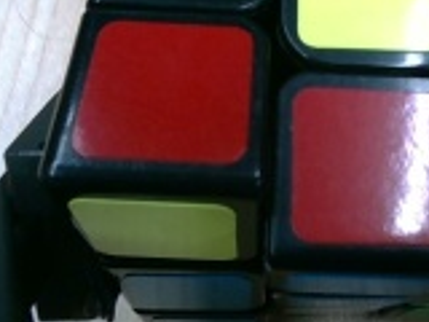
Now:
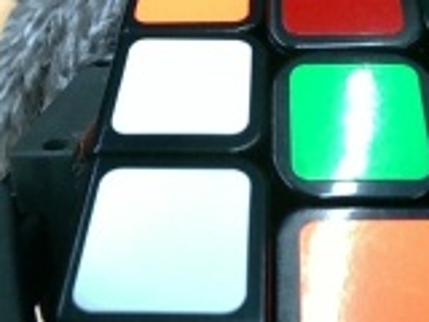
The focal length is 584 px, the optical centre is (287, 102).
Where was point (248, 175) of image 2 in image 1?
moved
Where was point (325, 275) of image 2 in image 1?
moved
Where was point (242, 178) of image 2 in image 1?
moved
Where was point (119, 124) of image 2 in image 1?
moved
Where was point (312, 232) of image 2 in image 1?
moved
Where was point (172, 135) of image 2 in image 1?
moved
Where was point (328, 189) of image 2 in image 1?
moved
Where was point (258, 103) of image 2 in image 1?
moved
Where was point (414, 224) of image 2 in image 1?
moved
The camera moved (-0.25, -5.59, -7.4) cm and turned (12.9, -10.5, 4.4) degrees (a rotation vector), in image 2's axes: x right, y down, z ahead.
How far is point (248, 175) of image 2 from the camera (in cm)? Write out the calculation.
Same point in image 1: it moved, so can't triangulate
Depth ~ 7.1 cm
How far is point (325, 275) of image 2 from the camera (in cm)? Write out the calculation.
Same point in image 1: it moved, so can't triangulate
Depth ~ 6.4 cm
